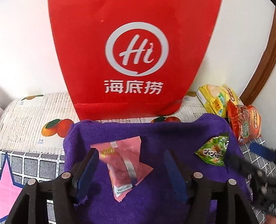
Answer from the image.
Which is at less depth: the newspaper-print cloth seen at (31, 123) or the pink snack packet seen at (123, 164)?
pink snack packet
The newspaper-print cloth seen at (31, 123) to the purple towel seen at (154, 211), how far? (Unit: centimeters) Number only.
32.6
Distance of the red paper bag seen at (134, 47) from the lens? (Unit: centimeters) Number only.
15.0
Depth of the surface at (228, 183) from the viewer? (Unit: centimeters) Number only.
6.0
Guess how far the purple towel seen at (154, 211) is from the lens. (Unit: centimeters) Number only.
15.3
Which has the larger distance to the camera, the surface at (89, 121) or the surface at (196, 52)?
surface at (89, 121)
